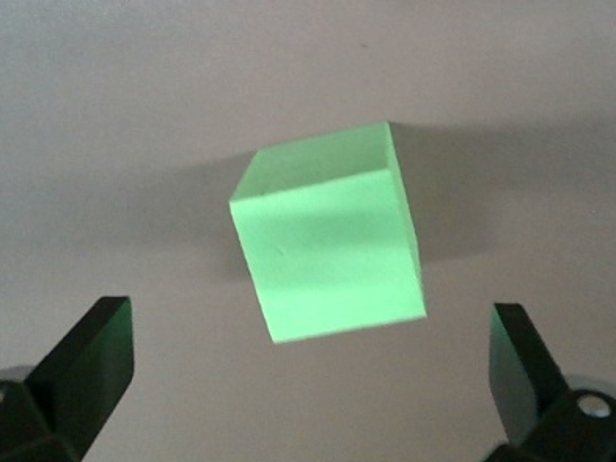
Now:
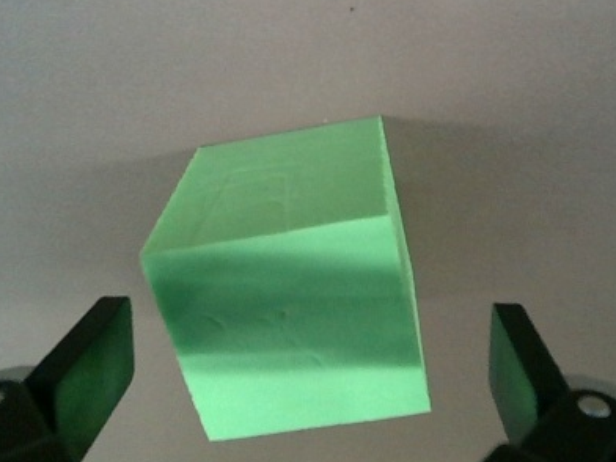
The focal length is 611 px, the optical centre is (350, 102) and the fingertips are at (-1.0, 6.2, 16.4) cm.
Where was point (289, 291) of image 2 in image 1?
[326, 226]
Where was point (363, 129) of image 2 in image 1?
[376, 127]
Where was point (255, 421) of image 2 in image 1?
[305, 325]
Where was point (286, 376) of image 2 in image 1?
[326, 290]
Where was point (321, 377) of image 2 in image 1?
[349, 290]
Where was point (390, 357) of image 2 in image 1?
[396, 273]
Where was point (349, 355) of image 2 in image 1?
[367, 273]
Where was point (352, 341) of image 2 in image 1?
[370, 262]
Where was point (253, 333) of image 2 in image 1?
[303, 258]
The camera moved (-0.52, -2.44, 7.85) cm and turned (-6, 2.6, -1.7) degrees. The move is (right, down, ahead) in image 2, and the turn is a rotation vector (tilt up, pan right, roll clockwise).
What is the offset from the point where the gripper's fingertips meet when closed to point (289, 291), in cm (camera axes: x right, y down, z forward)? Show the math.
Match in image 1: (326, 226)
Lens distortion: small
Without the rotation = (326, 226) rotated by (6, -2.6, 1.7) degrees = (296, 160)
Shift in y = 160 - 291 = -131 px
Pixels from centre = 160 - 102 = 58 px
Depth = (focal length · move down - pixels from centre · move ahead) / shift = (611 · (-2.44) - 58 · 7.85) / (-131) = (-1490.84 - 455.3) / (-131) = -1946.14 / (-131) = 14.9 cm
Right of the camera = (x - centre x) · depth / focal length = (289 - 350) · 14.9 / 611 = -1.5 cm
Down from the camera = (y - centre y) · depth / focal length = (291 - 102) · 14.9 / 611 = 4.6 cm
Offset = (right, down, depth) - fingertips = (-1.5, 4.6, 14.9) - (-1.0, 6.2, 16.4) = (-0.5, -1.6, -1.5) cm
Between the fingers? maybe
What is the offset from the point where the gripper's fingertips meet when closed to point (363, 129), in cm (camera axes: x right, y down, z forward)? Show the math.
Match in image 1: (376, 127)
Lens distortion: small
Without the rotation = (376, 127) rotated by (6, -2.6, 1.7) degrees = (348, 63)
Shift in y = 63 - 129 = -66 px
Pixels from centre = 63 - 102 = -39 px
Depth = (focal length · move down - pixels from centre · move ahead) / shift = (611 · (-2.44) - (-39) · 7.85) / (-66) = (-1490.84 - (-306.15)) / (-66) = -1184.69 / (-66) = 17.9 cm
Right of the camera = (x - centre x) · depth / focal length = (363 - 350) · 17.9 / 611 = 0.4 cm
Down from the camera = (y - centre y) · depth / focal length = (129 - 102) · 17.9 / 611 = 0.8 cm
Offset = (right, down, depth) - fingertips = (0.4, 0.8, 17.9) - (-1.0, 6.2, 16.4) = (1.4, -5.4, 1.5) cm
Between the fingers? no
